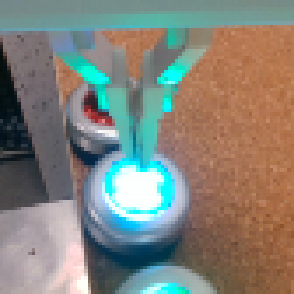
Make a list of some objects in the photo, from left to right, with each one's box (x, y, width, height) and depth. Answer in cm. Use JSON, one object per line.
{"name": "round silver push light", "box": [66, 84, 53, 70], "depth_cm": 25.7}
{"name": "round silver push light", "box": [80, 150, 109, 106], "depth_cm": 21.6}

